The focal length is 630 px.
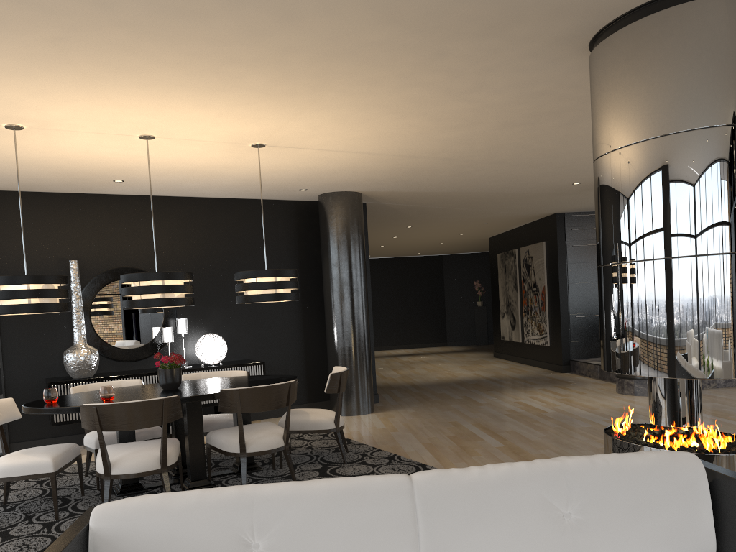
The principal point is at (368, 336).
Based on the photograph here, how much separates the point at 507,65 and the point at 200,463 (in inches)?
138

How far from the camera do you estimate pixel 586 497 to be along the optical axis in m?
1.99

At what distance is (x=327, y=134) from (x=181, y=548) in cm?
398

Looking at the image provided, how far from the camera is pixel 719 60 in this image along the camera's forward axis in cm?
294

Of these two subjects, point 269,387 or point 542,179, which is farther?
point 542,179

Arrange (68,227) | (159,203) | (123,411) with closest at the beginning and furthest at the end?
(123,411), (68,227), (159,203)

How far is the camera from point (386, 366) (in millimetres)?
13752

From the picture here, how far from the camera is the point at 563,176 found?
7.52m

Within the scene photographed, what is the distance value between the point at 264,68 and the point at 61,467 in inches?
117

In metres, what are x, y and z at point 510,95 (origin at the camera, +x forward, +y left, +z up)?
(4.41, -0.99, 1.67)

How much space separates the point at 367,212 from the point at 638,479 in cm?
789

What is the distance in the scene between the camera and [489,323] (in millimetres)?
18782

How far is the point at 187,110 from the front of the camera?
433 cm

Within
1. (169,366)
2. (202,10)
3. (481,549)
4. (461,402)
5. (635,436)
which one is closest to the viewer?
(481,549)

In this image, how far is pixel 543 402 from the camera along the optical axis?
8016 mm

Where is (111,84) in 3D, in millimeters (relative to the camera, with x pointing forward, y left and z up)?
(3774, 1529, 1501)

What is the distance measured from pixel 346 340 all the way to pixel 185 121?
3.69m

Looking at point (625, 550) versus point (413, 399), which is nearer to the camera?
point (625, 550)

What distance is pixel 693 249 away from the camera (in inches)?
119

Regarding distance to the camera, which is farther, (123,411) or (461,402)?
(461,402)

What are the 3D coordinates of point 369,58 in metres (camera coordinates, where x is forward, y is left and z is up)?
(3.60, -0.01, 1.58)

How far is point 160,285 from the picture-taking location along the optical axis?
471 cm

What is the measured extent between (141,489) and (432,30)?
3.76m
